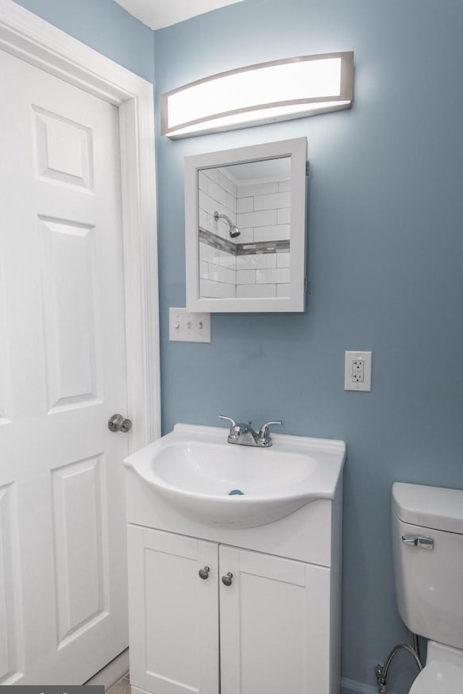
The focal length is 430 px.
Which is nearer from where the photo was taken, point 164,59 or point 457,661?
point 457,661

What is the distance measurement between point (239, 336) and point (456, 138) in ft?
2.84

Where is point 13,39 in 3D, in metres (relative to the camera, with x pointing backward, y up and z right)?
(-1.15, 0.81, -0.58)

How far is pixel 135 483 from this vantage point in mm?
1288

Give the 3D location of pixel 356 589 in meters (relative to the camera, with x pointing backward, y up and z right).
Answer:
(-1.41, -0.78, 0.41)

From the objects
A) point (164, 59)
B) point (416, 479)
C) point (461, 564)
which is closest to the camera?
point (461, 564)

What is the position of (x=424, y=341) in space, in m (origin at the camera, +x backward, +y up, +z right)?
(-1.27, 0.02, 0.57)

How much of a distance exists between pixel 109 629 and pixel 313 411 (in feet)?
3.56

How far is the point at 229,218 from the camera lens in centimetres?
143

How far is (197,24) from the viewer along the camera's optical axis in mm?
1492

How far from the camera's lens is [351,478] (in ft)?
4.57

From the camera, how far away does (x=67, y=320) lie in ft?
4.56

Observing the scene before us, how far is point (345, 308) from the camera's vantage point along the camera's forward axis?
4.47 ft

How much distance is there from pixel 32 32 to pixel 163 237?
0.69 m

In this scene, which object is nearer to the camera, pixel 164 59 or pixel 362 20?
pixel 362 20

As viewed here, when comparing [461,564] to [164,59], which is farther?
[164,59]

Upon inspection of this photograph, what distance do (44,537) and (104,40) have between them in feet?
5.18

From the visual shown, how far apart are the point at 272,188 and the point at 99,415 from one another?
0.96 metres

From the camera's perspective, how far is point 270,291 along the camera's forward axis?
4.50ft

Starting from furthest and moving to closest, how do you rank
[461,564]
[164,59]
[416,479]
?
[164,59], [416,479], [461,564]

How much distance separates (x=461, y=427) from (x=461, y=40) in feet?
3.50

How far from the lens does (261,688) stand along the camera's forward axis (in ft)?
3.89

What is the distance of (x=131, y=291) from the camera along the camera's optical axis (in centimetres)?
158
